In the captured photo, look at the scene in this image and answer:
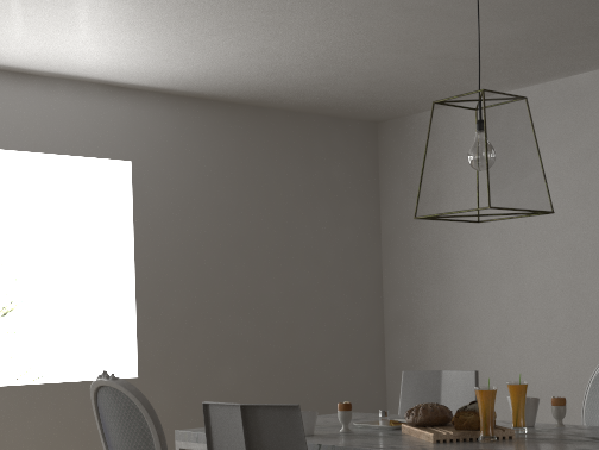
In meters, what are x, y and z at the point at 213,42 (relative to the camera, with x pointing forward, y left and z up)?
(5.35, 0.43, 0.90)

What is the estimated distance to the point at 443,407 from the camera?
3.35 metres

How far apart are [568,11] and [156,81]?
2.37 metres

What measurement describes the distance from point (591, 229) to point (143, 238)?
262 cm

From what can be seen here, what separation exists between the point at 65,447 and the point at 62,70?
2.05m

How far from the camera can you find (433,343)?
23.1ft

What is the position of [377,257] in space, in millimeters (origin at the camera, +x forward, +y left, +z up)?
(7421, -549, -232)

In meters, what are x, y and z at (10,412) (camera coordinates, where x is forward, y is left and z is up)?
(5.58, 1.54, -1.00)

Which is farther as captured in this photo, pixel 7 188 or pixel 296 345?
pixel 296 345

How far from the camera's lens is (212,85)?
6248mm

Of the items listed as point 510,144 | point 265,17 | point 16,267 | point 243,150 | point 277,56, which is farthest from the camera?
point 243,150

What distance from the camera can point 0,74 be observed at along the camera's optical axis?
18.9 feet

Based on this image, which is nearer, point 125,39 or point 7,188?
point 125,39

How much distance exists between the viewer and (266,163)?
22.5 feet

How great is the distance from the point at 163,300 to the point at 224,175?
2.98 ft

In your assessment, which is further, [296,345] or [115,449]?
[296,345]

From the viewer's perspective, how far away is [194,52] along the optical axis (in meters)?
5.53

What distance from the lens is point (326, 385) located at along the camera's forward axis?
7.01 metres

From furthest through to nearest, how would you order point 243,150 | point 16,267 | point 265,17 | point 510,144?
1. point 243,150
2. point 16,267
3. point 265,17
4. point 510,144

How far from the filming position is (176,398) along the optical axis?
6.25m

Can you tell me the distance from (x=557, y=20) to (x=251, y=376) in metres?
2.88

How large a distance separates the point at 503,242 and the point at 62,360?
2.80 meters

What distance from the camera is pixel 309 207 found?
23.2ft
